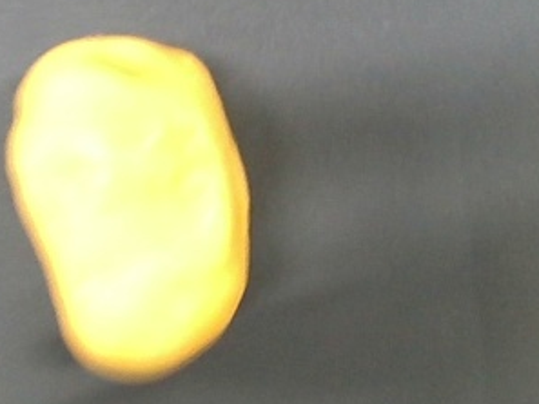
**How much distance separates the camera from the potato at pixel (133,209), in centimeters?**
about 18.2 cm

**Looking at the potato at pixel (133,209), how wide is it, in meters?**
about 0.061 m

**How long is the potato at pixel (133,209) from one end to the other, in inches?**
about 3.6 in

